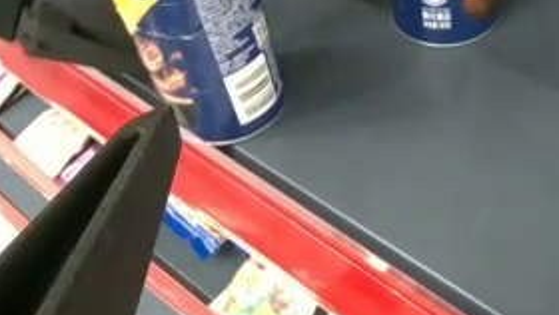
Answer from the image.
How far is pixel (x=204, y=26) from me, looking through this camera?
Options: 630 mm | 291 mm
Answer:
291 mm
From the camera's point of view, how much farther is pixel (x=48, y=82) than pixel (x=388, y=88)?
Options: 120 mm | 80 mm
Answer:
80 mm
Depth check: is pixel (x=522, y=130) in front of pixel (x=432, y=314) from the camera's point of view?
Options: Yes | No
Answer:
No
What depth does the camera see pixel (x=488, y=184) at?
Options: 309 mm | 107 mm | 525 mm | 182 mm
Answer:
309 mm
Estimate the camera's range to pixel (x=388, y=124).
Options: 205 mm | 580 mm | 345 mm
Answer:
345 mm
Quick check: how far is pixel (x=48, y=82) from pixel (x=522, y=130)?
Options: 137 mm | 636 mm | 296 mm | 64 mm
Answer:
296 mm
